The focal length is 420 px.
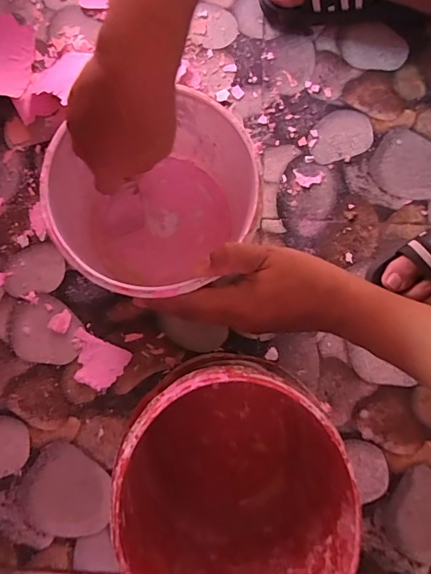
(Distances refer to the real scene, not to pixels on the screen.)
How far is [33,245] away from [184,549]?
1.167 ft

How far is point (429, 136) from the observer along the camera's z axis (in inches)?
21.17

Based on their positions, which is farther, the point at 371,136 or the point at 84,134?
the point at 371,136

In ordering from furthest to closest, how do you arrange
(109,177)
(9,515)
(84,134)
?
1. (9,515)
2. (109,177)
3. (84,134)

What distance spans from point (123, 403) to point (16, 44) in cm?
48.7

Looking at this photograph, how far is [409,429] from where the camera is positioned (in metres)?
0.516

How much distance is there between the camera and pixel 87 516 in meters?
0.495

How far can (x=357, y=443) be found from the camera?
0.515 m

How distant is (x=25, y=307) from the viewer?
1.646 feet

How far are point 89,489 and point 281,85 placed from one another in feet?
1.778

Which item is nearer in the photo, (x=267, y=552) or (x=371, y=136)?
(x=267, y=552)

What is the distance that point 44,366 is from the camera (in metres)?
0.500

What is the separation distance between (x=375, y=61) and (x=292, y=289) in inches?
15.85

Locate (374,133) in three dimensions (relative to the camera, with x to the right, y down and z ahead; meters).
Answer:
(0.205, -0.202, 0.534)

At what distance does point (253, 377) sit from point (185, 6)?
255 millimetres

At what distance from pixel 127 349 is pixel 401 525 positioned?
351mm

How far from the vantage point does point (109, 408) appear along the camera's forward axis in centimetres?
49.9

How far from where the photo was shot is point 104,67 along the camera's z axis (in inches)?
9.64

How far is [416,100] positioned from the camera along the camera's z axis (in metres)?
0.539

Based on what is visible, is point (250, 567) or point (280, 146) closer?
point (250, 567)

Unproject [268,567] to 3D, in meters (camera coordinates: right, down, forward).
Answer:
(0.043, 0.234, 0.406)

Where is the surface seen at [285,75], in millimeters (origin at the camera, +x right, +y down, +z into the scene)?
(93, -287, 532)

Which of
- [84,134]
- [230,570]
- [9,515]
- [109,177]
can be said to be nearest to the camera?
[84,134]
